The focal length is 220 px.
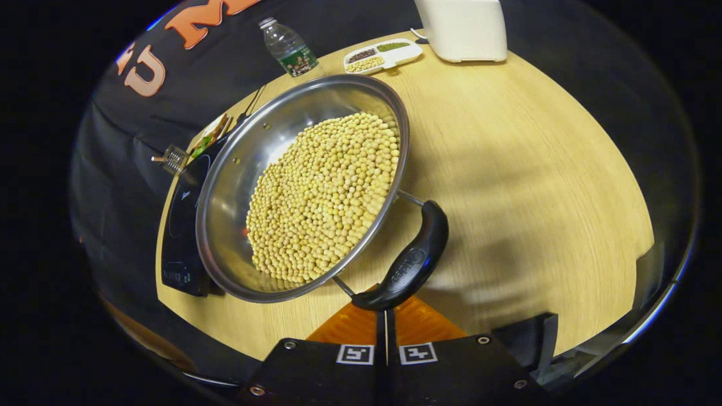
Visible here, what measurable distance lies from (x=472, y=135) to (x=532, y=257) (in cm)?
13.9

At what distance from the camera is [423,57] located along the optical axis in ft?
0.911

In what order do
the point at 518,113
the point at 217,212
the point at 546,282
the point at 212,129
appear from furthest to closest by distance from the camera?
the point at 212,129 > the point at 217,212 > the point at 518,113 > the point at 546,282

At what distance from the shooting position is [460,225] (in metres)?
0.158

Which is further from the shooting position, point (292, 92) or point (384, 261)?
point (292, 92)

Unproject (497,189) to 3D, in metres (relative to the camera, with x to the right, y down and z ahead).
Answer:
(0.113, -0.014, 0.156)

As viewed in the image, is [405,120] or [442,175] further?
[442,175]

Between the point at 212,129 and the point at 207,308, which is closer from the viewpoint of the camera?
the point at 207,308

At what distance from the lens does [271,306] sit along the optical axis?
0.192 meters

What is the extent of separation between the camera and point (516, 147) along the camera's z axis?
16.2 cm

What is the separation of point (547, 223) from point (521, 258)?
0.040 metres

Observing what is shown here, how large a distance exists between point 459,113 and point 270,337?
34.8 centimetres

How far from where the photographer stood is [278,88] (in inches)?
17.89

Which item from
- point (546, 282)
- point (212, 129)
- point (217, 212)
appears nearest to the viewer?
point (546, 282)

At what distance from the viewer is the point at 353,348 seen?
0.062 m

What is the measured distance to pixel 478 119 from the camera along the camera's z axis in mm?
191

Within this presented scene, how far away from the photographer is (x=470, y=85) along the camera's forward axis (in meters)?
0.214

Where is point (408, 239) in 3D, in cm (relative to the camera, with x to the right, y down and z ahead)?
(3.8, 3.3, 16.9)

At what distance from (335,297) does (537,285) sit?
0.169m

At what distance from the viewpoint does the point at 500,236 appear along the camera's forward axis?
14.1cm

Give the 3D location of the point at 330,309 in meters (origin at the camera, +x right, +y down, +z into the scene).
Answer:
(-0.028, 0.106, 0.170)

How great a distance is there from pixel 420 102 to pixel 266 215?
0.773 feet

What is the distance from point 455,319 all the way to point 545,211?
4.79 inches
